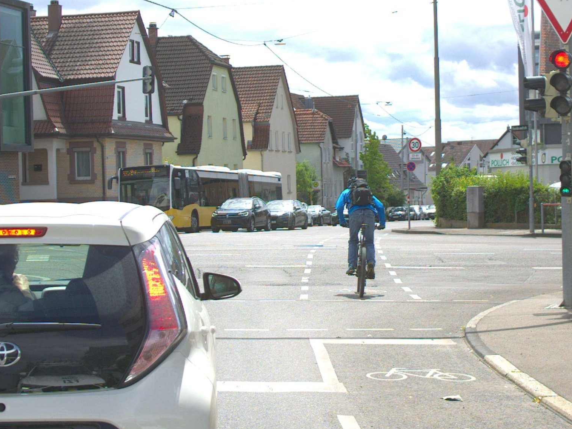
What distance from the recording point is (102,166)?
204 feet

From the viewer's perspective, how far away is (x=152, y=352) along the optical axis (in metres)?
4.86

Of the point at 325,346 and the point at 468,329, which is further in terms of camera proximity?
the point at 468,329

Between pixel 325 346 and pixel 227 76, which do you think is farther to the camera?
pixel 227 76

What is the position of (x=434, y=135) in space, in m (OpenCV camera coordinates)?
(5.96, -3.16, 52.24)

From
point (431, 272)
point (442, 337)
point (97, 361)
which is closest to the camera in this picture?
point (97, 361)

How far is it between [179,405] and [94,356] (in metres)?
0.37

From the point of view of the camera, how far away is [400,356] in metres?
12.3

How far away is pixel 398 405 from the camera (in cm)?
949

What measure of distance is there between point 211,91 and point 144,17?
1147 centimetres

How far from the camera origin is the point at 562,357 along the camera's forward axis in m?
11.6

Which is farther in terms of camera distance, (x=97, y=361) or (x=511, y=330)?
(x=511, y=330)

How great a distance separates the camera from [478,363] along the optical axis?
11.9m

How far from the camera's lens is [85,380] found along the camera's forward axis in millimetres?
4816

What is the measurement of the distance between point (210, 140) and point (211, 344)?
69995 mm

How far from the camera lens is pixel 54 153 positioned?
6267cm

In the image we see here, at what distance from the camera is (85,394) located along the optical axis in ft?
16.0

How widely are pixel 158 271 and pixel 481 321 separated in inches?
443

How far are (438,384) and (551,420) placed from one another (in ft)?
5.49

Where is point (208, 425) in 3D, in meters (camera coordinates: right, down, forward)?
(-0.29, 0.78, 4.83)

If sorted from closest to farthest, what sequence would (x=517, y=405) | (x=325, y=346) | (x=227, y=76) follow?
(x=517, y=405)
(x=325, y=346)
(x=227, y=76)

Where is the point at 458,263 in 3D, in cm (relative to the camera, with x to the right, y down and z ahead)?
(364, 104, 2744)

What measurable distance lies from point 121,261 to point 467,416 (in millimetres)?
4601
